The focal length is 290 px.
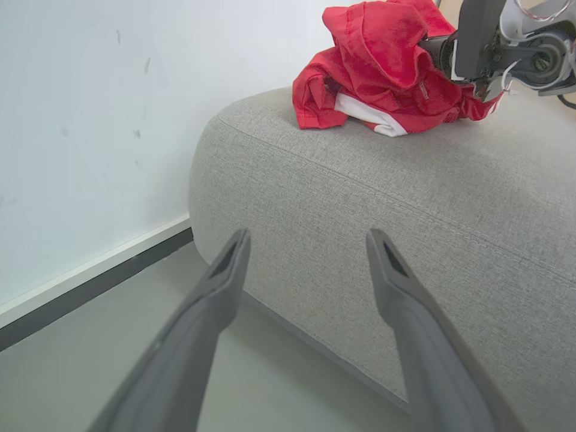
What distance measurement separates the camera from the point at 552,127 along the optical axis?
40.1 centimetres

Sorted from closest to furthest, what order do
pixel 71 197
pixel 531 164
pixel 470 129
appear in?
1. pixel 531 164
2. pixel 470 129
3. pixel 71 197

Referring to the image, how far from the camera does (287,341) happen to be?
482 mm

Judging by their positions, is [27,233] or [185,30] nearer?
[27,233]

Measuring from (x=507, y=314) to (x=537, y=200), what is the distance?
0.114 meters

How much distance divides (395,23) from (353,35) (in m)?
0.041

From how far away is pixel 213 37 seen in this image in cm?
49.1

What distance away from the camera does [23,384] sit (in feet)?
1.246

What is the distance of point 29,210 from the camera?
1.252 ft

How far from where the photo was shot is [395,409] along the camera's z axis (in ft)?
1.330

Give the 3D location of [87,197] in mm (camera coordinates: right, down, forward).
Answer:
(-290, -28, 436)

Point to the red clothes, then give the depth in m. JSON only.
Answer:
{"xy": [384, 78], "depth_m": 0.296}

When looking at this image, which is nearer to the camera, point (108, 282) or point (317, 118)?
point (317, 118)

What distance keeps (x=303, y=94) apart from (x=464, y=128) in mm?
211

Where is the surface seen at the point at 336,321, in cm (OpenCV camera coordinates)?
(5.8, 12.5, 33.3)

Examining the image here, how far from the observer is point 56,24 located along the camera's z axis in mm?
328

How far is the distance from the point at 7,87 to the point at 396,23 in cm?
40.8

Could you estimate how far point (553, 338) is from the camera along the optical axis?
213 millimetres
